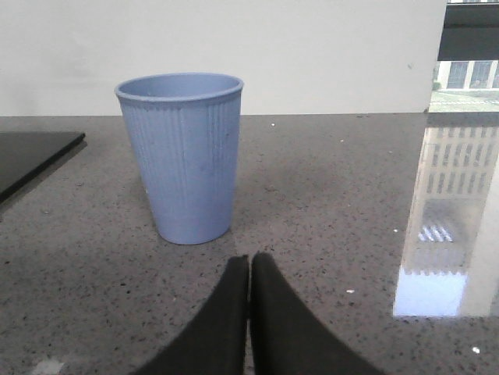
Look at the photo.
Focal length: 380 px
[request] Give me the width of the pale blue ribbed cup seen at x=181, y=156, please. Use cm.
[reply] 6.6 cm
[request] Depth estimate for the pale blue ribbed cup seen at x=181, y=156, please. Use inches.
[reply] 9.2 in
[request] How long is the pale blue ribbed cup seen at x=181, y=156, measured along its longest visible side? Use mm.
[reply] 126 mm
